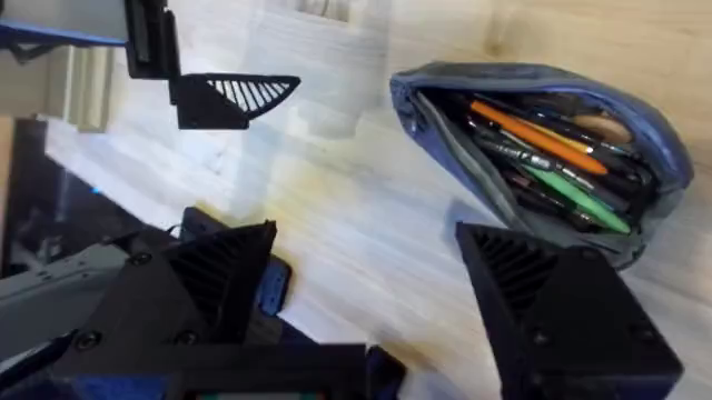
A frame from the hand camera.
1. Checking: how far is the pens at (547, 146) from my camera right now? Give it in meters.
0.318m
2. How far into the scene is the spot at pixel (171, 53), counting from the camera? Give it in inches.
11.7in
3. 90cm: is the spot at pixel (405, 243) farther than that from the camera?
no
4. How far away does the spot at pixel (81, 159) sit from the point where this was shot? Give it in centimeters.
73.9cm
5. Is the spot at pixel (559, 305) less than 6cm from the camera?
no
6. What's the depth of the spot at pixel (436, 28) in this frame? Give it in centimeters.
38.8cm
